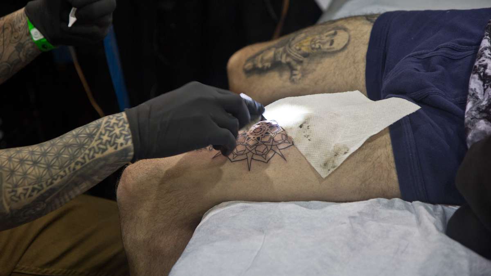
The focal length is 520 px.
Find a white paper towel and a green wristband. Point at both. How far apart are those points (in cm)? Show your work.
White paper towel: at (334, 123), depth ≈ 66.8 cm
Green wristband: at (39, 38), depth ≈ 83.1 cm
Gap across the image ≈ 46.6 cm
Depth gap = 83.1 − 66.8 = 16.3 cm
Distance = √(gap across the image² + depth gap²) = √(46.6² + 16.3²) = 49.4 cm
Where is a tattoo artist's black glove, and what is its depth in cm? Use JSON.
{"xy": [189, 121], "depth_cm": 63.4}
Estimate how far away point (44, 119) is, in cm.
118.3
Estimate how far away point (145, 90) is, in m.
1.202
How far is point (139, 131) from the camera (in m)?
0.637
